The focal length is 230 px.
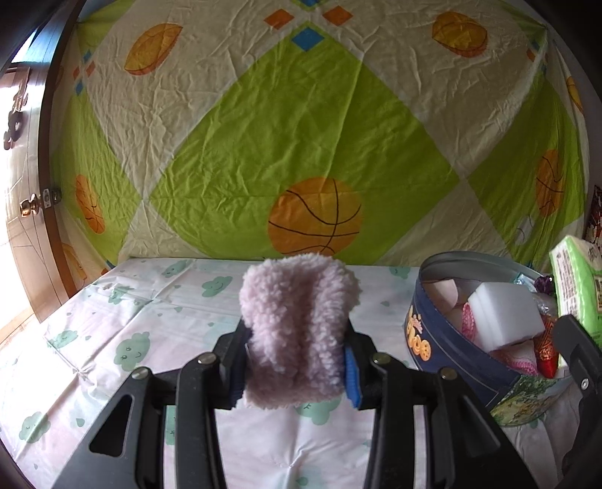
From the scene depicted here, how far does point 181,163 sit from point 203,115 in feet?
0.28

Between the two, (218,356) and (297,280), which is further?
(297,280)

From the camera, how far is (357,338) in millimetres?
93

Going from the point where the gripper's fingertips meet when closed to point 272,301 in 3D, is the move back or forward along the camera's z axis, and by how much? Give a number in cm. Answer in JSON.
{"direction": "back", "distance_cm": 3.3}

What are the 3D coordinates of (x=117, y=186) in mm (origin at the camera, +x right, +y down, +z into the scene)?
(-366, -147, 358)

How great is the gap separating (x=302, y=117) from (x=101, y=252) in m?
0.62

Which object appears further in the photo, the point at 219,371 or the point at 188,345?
the point at 188,345

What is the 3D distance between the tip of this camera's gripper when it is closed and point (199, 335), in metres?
0.17

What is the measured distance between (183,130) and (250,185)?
0.15 metres

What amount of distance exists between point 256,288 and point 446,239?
39.5cm

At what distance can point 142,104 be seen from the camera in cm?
28.1

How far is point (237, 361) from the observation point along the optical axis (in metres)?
0.08

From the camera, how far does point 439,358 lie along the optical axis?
0.514 ft

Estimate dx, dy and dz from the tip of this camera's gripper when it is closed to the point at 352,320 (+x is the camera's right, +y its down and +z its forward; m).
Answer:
(0.072, 0.043, 0.139)

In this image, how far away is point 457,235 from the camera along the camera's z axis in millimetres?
350

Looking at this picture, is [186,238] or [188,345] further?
[186,238]

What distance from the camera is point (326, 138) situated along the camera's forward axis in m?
0.29

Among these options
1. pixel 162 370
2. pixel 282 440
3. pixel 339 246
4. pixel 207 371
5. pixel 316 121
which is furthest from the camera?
pixel 339 246

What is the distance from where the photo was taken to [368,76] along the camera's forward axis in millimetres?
239

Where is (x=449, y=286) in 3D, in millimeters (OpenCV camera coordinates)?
(173, 33, 213)

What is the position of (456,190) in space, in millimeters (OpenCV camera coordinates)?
(274, -112, 305)

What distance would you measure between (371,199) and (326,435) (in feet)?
1.00

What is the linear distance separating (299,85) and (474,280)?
411 millimetres

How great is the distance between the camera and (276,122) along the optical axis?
0.935 feet

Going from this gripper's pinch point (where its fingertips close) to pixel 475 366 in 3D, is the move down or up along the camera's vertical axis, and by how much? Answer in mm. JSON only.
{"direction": "down", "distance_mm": 47}

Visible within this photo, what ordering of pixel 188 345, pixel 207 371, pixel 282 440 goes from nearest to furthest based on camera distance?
pixel 207 371
pixel 282 440
pixel 188 345

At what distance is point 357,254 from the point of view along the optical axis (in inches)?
15.38
